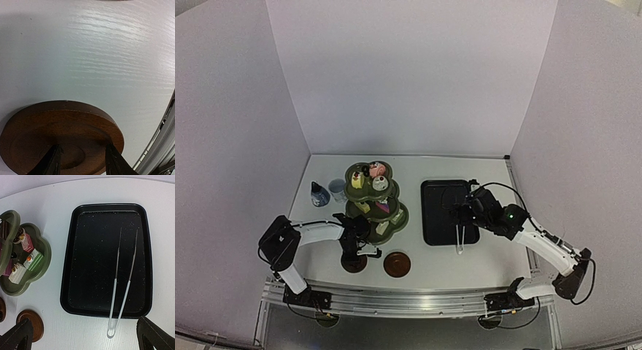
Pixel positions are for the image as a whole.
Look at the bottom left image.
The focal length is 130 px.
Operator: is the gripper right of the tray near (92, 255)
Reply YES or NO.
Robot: NO
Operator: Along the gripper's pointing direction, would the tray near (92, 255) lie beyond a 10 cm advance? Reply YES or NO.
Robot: YES
